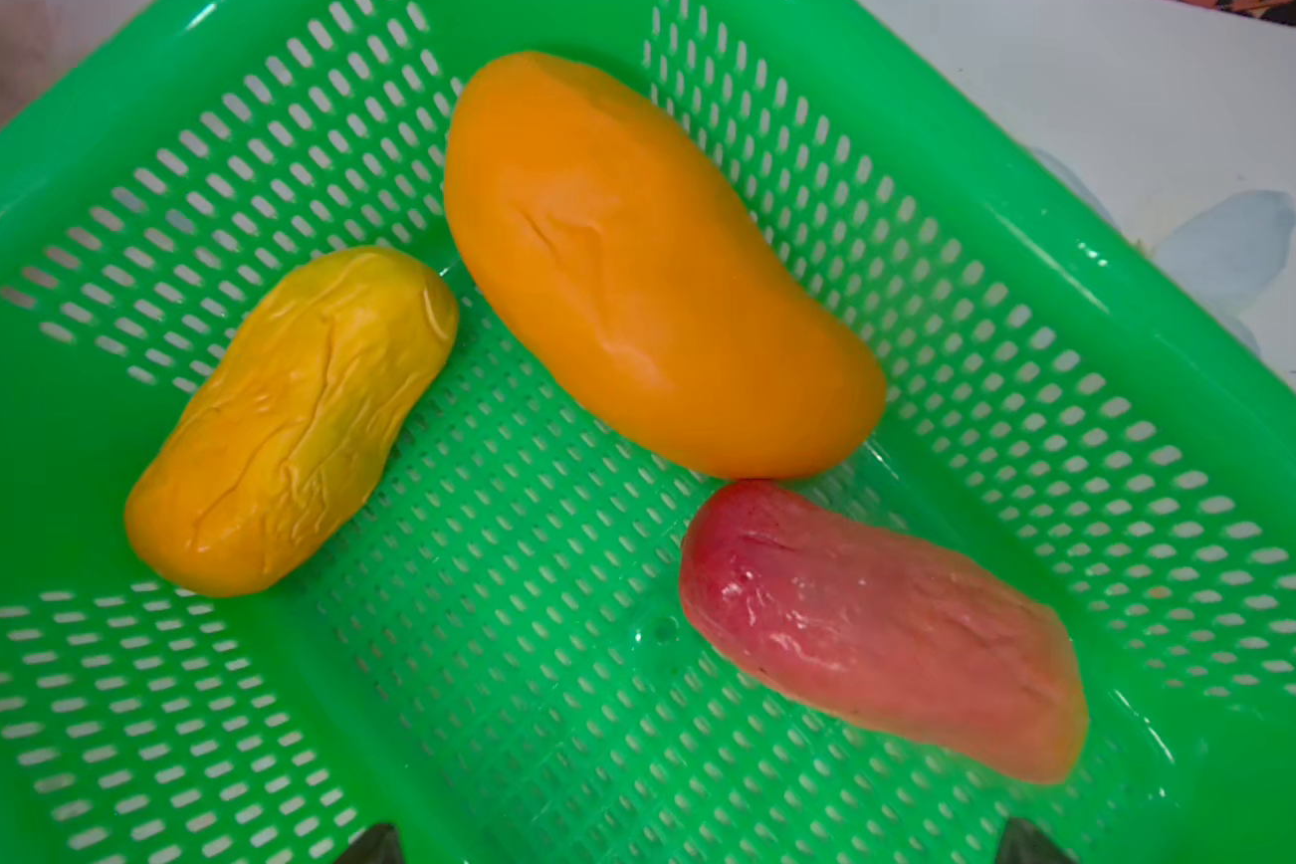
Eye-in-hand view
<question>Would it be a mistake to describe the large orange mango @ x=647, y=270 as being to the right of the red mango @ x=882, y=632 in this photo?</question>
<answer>yes</answer>
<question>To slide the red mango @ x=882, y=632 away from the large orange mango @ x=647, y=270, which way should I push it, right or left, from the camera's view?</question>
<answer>right</answer>
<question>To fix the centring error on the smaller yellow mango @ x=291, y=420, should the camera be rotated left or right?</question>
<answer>left</answer>
